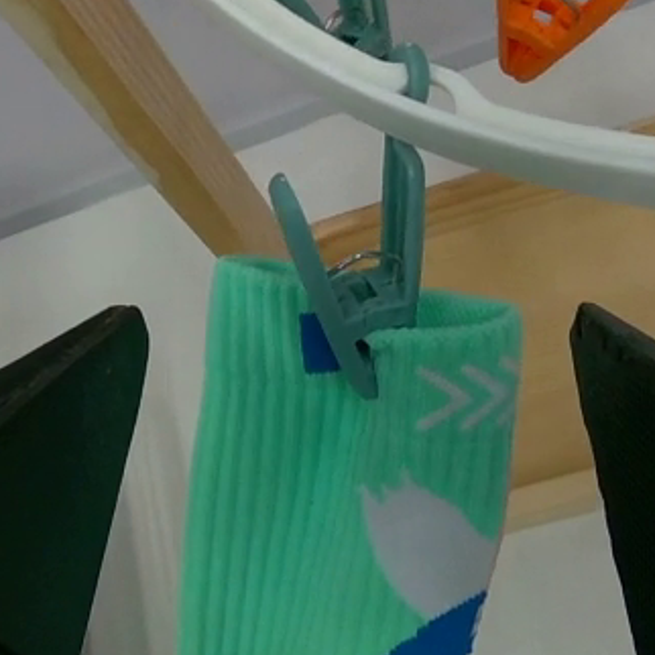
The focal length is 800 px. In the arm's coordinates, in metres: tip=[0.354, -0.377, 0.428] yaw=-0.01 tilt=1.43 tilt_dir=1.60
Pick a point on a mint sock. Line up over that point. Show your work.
Mint sock: pixel (346, 515)
Spot straight below the gripper: (351, 325)
Offset right in the picture ≈ -0.005 m
Offset up in the picture ≈ -0.031 m
Picture right, in the arm's axes = (cos(yaw), sin(yaw)) = (cos(-0.01), sin(-0.01)) = (1.000, -0.010)
Picture up, in the arm's axes = (-sin(yaw), cos(yaw)) = (0.010, 1.000)
Move = offset right × picture right + offset up × picture up = -0.005 × (1.000, -0.010) + (-0.031) × (0.010, 1.000) = (-0.005, -0.031) m
Goal = tip + move = (0.354, -0.377) + (-0.005, -0.031) = (0.349, -0.408) m
Distance to move = √((-0.005)² + (-0.031)²) = 0.031 m
Lined up before moving (within 0.02 m)? 0.031 ≥ 0.02, so no
